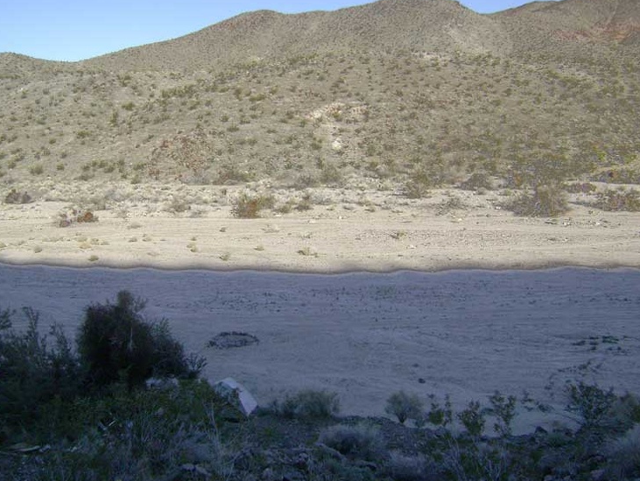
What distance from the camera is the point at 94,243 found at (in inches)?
795

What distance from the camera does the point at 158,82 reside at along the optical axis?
2406 inches

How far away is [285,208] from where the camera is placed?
26651mm

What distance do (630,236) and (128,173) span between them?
27.6 metres

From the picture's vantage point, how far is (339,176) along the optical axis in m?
35.8

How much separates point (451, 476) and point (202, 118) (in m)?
41.6

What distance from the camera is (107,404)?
7089 mm

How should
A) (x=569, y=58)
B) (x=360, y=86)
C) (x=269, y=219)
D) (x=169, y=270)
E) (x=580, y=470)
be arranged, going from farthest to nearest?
(x=569, y=58) → (x=360, y=86) → (x=269, y=219) → (x=169, y=270) → (x=580, y=470)

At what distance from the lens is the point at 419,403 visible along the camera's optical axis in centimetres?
875

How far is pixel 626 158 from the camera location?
38.1m

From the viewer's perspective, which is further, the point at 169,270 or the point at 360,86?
the point at 360,86

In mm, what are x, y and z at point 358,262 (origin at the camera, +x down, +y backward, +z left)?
(547, -17657, -964)

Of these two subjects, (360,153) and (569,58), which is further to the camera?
(569,58)

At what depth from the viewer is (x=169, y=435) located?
6.32 m

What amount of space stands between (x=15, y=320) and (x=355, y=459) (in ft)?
27.5

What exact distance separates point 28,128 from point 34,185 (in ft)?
46.7

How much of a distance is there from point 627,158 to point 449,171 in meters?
10.0

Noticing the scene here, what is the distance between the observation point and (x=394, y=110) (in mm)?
46987

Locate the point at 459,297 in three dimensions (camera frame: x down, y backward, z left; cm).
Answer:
(116, -1445, -285)

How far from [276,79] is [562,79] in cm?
2168

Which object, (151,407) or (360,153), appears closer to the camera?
(151,407)

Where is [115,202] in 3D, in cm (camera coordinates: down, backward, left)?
(-161, -2993, 873)

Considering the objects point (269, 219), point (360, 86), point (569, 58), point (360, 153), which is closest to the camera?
point (269, 219)
